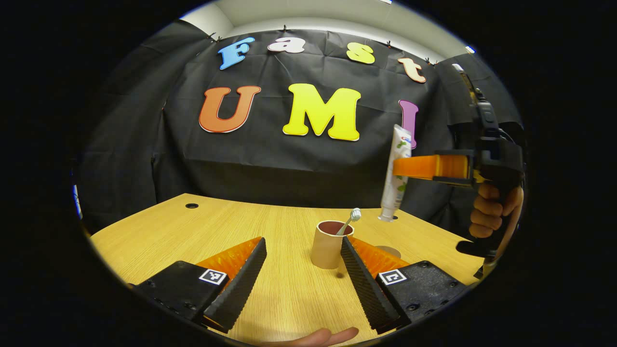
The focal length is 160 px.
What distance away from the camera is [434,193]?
634mm

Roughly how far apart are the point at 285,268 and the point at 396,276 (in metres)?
0.251

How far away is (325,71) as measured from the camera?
0.606 m

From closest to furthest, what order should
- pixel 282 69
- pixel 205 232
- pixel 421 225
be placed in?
pixel 205 232 < pixel 421 225 < pixel 282 69

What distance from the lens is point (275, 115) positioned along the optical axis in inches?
23.69

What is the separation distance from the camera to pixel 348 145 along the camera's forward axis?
64.8 cm

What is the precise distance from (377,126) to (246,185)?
67.8cm

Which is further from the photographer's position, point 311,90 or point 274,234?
point 311,90

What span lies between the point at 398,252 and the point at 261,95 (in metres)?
0.830

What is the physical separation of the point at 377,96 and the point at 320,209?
0.719m

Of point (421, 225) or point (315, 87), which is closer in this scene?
point (421, 225)

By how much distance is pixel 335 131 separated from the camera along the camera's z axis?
63.5cm

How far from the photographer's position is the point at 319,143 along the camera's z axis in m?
0.632

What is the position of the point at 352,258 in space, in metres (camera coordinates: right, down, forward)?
(0.038, 0.072, 0.105)

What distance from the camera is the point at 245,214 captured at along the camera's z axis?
1.596 feet

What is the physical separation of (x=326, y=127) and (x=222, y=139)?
1.482ft

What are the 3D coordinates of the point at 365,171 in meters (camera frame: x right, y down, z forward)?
(0.272, -0.035, 0.666)

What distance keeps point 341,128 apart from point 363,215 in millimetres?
433

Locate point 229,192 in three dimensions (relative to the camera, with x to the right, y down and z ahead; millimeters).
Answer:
(-326, 66, 605)

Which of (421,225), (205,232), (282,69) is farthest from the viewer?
(282,69)

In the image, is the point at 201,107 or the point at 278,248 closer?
the point at 278,248

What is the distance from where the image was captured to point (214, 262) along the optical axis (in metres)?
0.082

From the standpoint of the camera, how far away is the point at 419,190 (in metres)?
0.651
